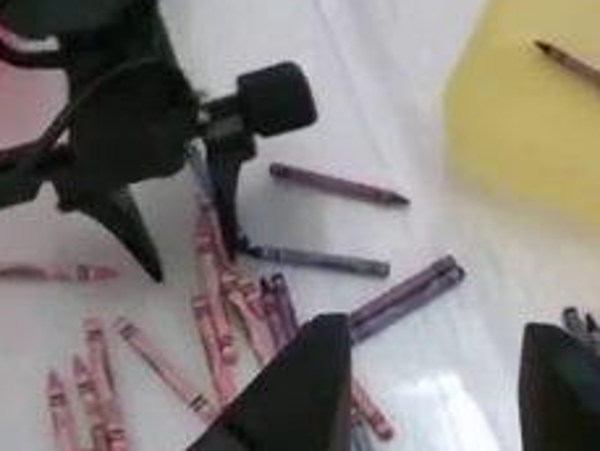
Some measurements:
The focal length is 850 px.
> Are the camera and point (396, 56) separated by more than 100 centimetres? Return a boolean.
False
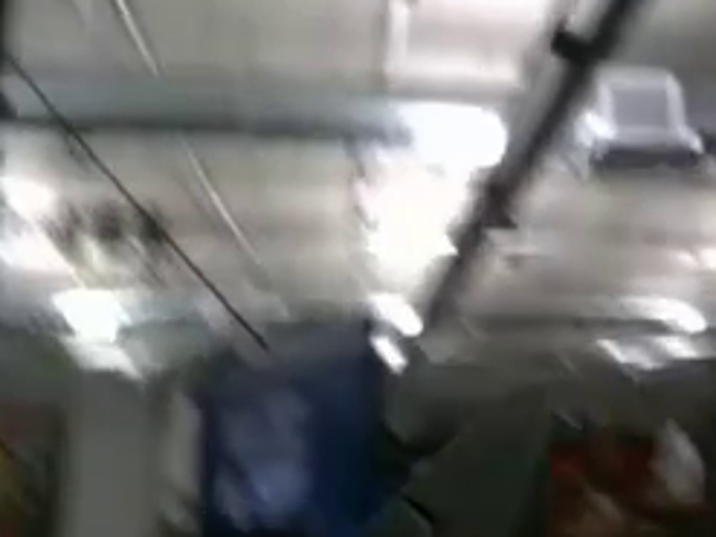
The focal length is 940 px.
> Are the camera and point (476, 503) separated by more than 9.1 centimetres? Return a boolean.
False
